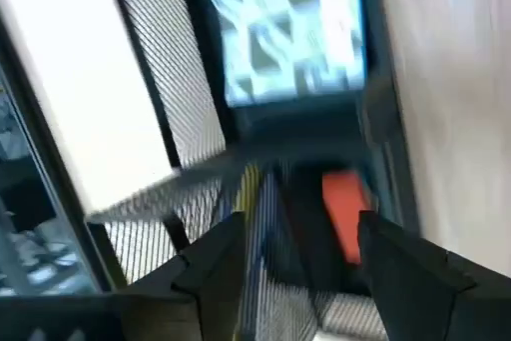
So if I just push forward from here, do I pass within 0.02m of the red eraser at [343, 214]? nope
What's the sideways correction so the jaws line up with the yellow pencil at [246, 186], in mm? Best guess: 21mm left.
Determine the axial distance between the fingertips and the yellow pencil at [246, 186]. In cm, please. Approximately 4.1cm.
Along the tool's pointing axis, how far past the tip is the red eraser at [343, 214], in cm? About 5.4cm.
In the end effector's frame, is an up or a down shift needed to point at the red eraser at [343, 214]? Shift down.
